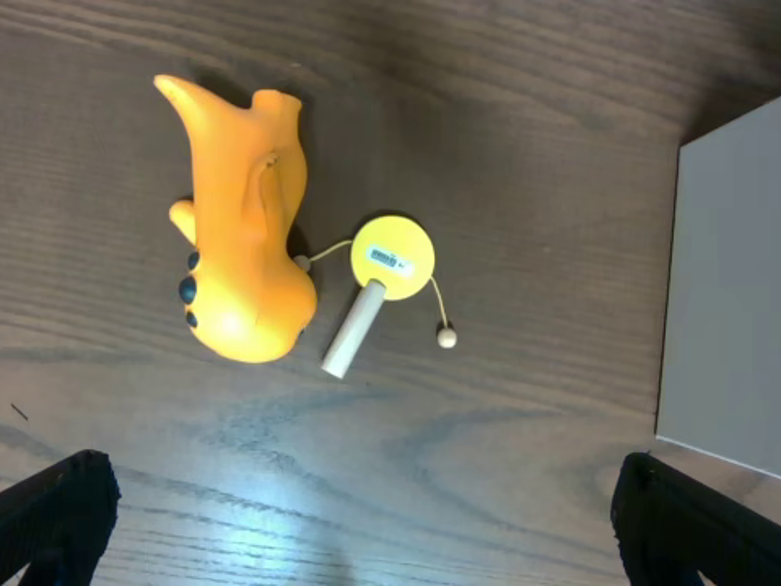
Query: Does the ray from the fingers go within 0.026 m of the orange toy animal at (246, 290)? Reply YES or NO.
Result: NO
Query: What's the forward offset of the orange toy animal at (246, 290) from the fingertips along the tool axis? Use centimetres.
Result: 15.6 cm
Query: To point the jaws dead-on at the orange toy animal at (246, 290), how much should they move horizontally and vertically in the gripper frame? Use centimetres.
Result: 5.2 cm to the left, 3.7 cm down
